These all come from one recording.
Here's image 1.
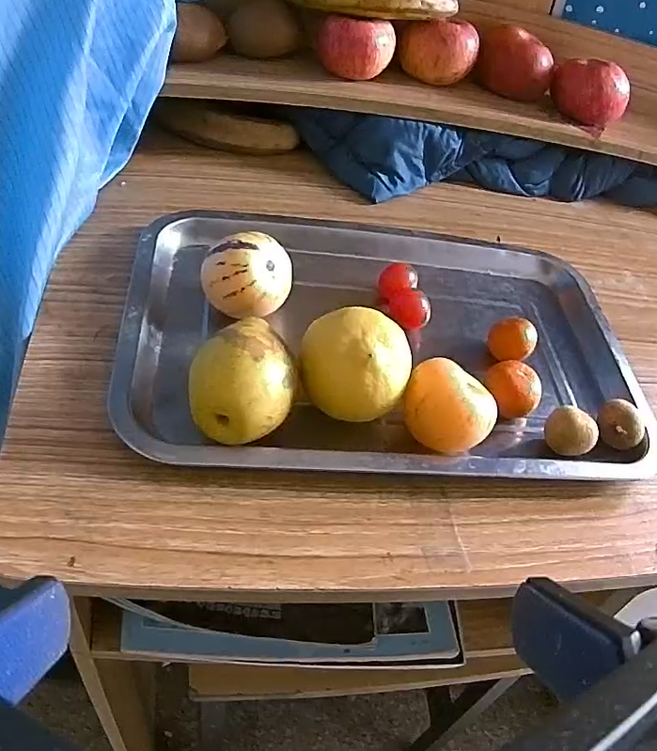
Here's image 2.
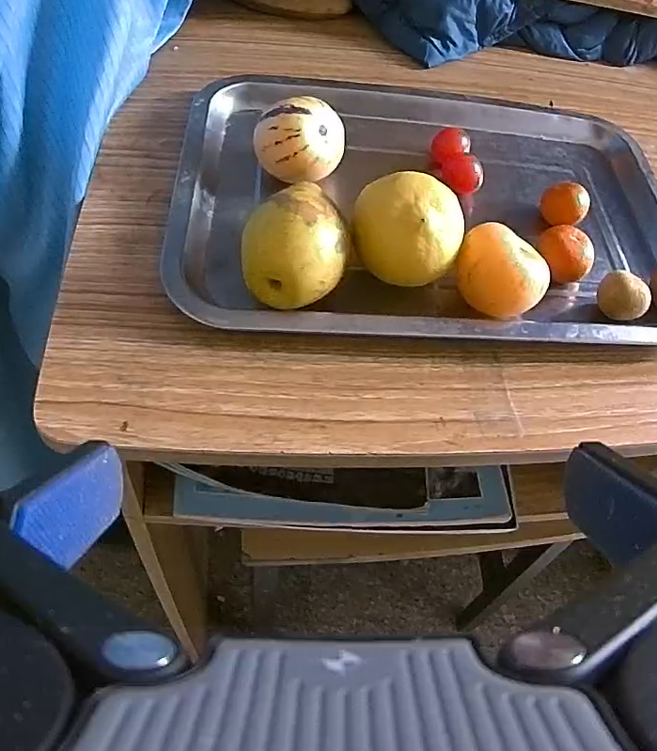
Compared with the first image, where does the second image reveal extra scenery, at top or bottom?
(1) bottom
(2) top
(1)
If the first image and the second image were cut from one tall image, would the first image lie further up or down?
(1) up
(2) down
(1)
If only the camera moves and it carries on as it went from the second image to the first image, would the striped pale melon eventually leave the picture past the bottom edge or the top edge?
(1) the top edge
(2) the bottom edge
(2)
